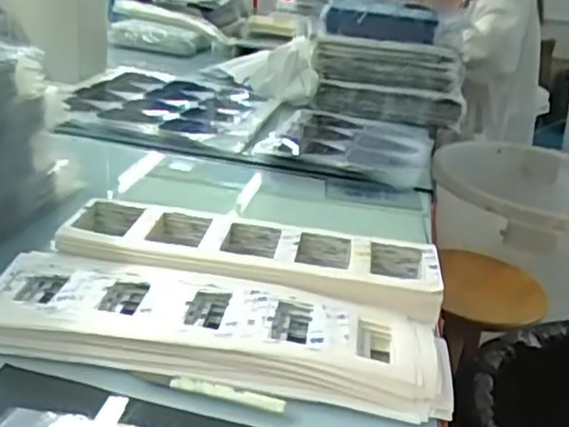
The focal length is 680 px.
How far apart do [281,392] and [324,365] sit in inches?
1.33

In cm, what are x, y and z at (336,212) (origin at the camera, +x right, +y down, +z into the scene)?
(6.1, -0.2, 80.2)

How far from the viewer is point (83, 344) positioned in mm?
462

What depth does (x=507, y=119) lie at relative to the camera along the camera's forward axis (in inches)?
97.47

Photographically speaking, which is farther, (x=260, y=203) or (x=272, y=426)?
(x=260, y=203)

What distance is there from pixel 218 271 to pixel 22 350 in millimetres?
154

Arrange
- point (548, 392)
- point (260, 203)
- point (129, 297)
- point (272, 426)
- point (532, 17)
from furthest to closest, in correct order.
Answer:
1. point (532, 17)
2. point (548, 392)
3. point (260, 203)
4. point (129, 297)
5. point (272, 426)

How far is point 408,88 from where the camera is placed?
4.388 ft

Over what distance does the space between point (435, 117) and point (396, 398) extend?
0.885 meters

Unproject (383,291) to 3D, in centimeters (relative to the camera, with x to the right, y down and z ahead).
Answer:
(7.8, 6.2, 54.0)

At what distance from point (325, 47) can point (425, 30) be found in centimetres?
30.6

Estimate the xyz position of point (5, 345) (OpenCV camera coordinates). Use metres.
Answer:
(-0.188, 0.089, 0.464)

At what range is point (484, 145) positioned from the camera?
2.346 meters

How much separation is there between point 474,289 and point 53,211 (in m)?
1.025

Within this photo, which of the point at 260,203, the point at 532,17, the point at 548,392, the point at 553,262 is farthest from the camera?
the point at 532,17

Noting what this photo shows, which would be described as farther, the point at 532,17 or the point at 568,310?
the point at 532,17

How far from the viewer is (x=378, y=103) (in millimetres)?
1262

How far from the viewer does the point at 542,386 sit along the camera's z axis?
988 millimetres

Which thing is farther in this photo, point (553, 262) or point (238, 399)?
point (553, 262)

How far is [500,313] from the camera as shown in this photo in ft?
4.811

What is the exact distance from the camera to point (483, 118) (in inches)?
93.37

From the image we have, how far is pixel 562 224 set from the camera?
1566 mm

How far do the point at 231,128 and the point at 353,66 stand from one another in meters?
0.447
